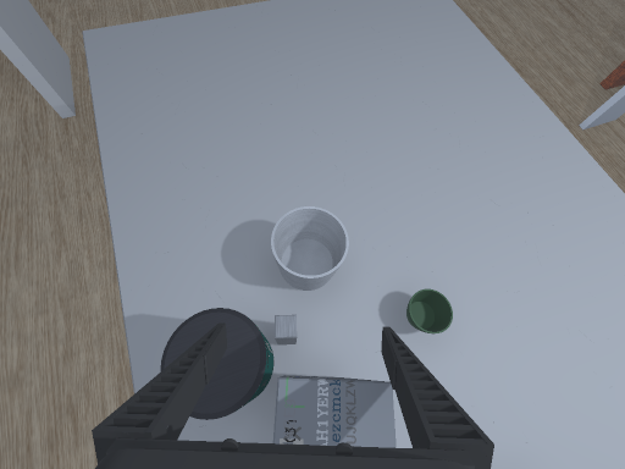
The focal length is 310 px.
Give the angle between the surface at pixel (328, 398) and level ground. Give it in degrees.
0
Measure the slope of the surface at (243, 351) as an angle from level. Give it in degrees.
0
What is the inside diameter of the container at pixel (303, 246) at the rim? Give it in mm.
71
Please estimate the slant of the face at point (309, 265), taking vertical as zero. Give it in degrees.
90
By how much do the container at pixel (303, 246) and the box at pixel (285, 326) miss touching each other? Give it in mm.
35
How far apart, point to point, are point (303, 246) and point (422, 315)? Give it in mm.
157
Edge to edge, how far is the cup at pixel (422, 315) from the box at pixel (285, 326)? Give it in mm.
117
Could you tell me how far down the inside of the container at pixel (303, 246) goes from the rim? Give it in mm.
67
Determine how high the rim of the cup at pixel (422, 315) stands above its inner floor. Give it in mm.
26
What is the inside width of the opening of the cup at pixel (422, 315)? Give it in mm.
42
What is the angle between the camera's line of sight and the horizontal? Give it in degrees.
66
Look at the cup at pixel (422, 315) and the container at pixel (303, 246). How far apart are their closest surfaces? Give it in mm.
82
